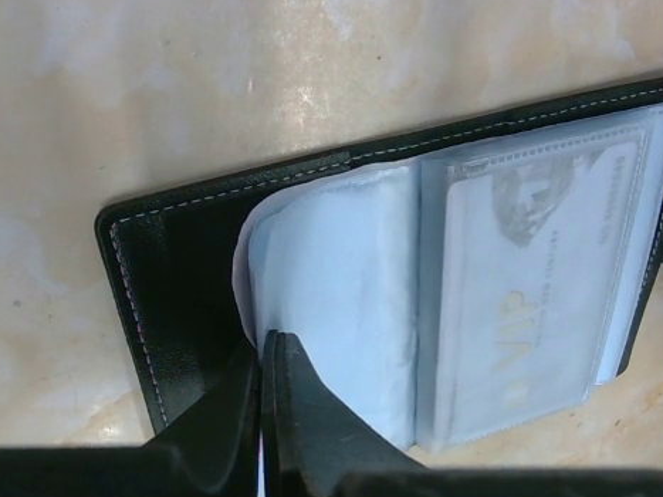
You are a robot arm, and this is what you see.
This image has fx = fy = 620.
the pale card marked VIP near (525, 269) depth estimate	16.7 cm
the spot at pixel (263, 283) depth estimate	14.5 cm
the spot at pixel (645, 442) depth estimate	26.4 cm
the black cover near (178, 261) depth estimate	13.5 cm
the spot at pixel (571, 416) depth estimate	23.3 cm
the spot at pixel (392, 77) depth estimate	14.0 cm
